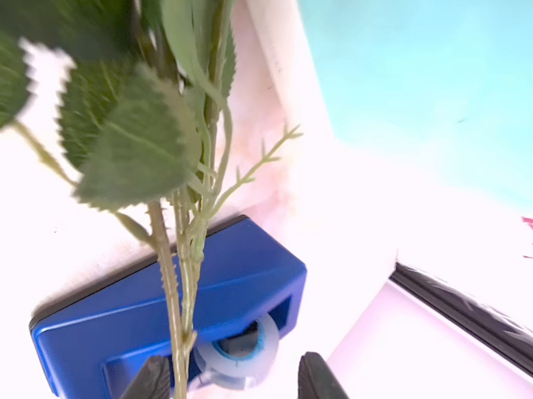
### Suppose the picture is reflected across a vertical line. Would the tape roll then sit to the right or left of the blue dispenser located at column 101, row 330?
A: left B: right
A

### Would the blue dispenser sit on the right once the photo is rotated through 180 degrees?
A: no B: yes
B

